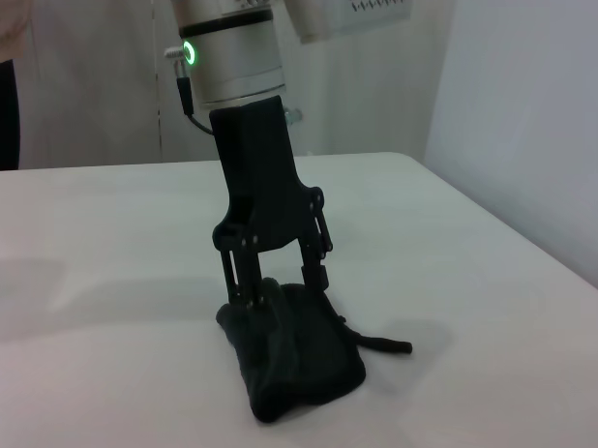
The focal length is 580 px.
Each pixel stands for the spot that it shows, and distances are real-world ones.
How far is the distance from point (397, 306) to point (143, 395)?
221 millimetres

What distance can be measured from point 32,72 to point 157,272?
122.8 cm

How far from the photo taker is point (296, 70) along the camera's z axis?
1.620 meters

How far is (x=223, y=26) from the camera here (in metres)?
0.320

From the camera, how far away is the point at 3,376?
384 millimetres

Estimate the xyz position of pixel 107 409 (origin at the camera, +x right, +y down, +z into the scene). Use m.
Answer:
(-0.118, 0.115, 0.368)

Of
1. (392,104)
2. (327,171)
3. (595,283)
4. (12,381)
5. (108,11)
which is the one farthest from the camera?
(108,11)

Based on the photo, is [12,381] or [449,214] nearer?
[12,381]

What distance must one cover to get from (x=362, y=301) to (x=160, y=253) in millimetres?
189

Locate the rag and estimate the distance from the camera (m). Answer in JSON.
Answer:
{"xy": [291, 366], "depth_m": 0.390}

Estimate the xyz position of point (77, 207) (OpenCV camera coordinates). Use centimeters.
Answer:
(-22.4, -1.7, 60.2)

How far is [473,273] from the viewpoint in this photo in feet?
1.840

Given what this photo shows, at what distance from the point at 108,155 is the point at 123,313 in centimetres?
129.4

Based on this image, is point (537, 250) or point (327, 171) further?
point (327, 171)

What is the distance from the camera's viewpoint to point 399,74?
1115mm

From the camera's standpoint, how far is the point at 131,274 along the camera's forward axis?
50.3cm

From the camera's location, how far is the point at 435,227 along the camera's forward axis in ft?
2.103

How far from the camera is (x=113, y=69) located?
1.552 metres
